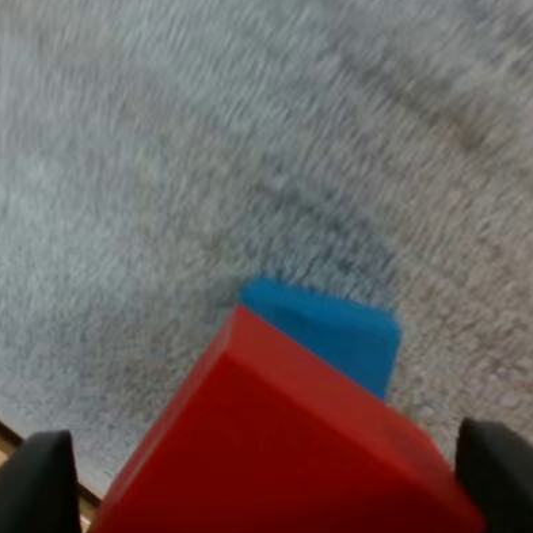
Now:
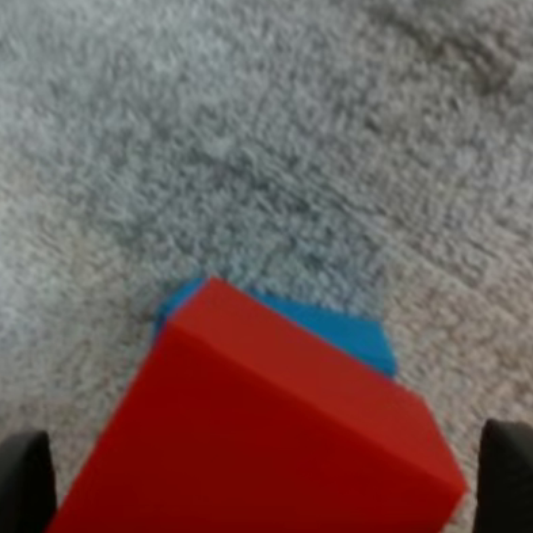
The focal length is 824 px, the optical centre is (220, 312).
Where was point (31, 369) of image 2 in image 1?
[134, 340]
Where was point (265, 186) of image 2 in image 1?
[310, 210]
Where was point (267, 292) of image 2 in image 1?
[310, 287]
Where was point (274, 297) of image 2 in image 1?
[315, 292]
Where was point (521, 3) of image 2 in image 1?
[491, 89]
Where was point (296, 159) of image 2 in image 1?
[333, 192]
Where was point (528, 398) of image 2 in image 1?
[501, 370]
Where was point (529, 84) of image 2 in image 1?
[499, 144]
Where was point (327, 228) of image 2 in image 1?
[355, 241]
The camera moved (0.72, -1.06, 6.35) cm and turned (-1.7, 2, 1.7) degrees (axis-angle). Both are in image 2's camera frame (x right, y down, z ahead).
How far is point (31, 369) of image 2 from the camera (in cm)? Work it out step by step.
In image 1: (134, 340)
Lens distortion: small
With the camera's turn undone = (134, 340) rotated by (1.7, -2, -1.7) degrees = (105, 319)
Disparity in x = 105 - 31 = 74 px
Pixels from centre = 105 - 220 = -115 px
Depth = (focal length · move right - pixels from centre · move ahead) / disparity = (824 · 0.72 - (-115) · 6.35) / 74 = (593.28 - (-730.25)) / 74 = 1323.53 / 74 = 17.9 cm
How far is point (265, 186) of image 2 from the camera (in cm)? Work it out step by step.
In image 1: (310, 210)
Lens distortion: small
With the camera's turn undone = (310, 210) rotated by (1.7, -2, -1.7) degrees = (278, 183)
Disparity in x = 278 - 265 = 13 px
Pixels from centre = 278 - 220 = 58 px
Depth = (focal length · move right - pixels from centre · move ahead) / disparity = (824 · 0.72 - 58 · 6.35) / 13 = (593.28 - 368.3) / 13 = 224.98 / 13 = 17.3 cm
